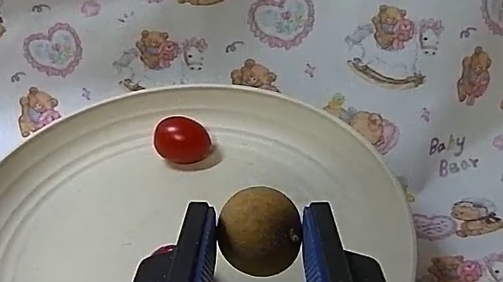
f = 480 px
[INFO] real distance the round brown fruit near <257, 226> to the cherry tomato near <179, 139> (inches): 5
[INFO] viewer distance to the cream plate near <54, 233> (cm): 20
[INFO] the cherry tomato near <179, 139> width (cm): 3
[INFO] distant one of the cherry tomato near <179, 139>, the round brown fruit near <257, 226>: cherry tomato
